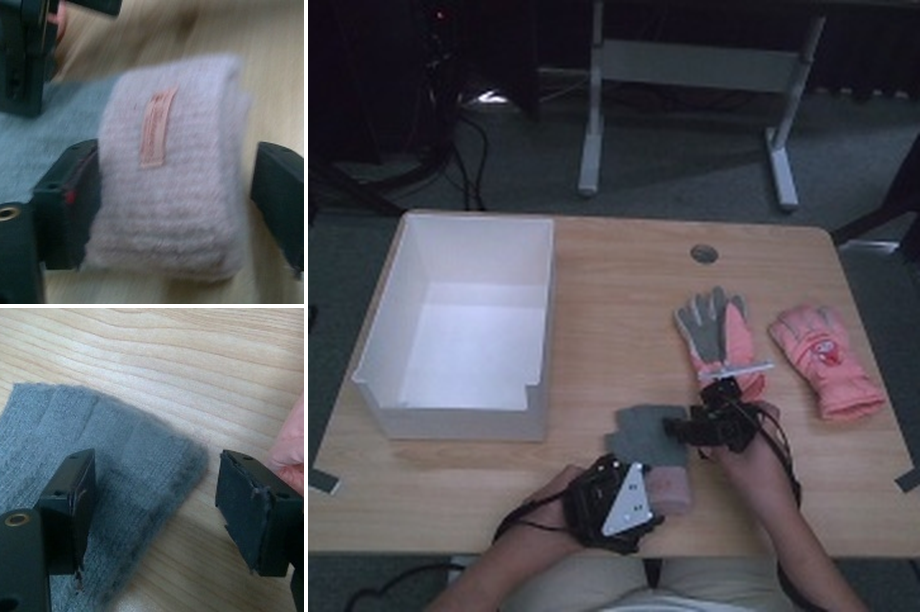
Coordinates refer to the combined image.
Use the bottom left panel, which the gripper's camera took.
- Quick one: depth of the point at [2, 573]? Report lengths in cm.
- 4.8 cm
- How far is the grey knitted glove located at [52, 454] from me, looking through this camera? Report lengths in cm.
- 10.5 cm
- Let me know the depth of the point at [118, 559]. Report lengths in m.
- 0.107 m
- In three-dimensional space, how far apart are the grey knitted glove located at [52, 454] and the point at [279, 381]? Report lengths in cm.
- 10.1 cm
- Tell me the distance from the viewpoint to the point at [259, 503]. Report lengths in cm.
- 7.3 cm
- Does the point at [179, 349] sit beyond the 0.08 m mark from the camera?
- yes
